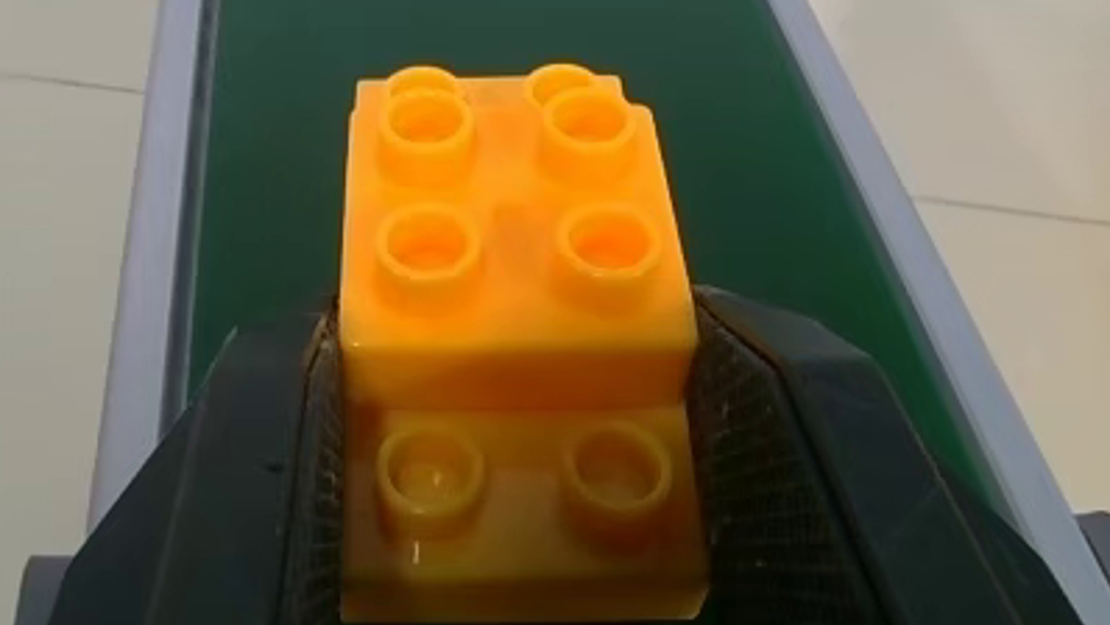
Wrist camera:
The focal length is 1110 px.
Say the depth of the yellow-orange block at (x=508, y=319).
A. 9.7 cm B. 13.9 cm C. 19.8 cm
A
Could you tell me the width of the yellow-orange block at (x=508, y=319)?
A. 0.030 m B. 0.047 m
A
